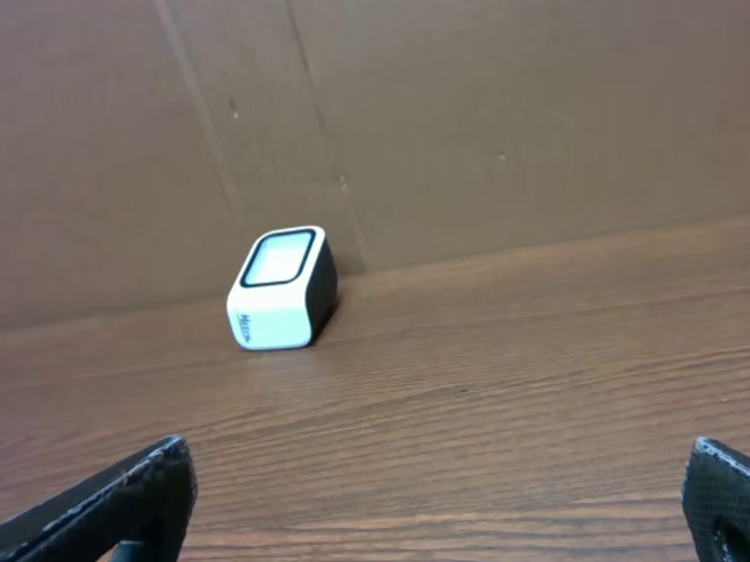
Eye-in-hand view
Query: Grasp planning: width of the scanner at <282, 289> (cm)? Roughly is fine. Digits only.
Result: 11
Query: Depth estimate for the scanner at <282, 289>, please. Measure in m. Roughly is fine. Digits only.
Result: 0.50
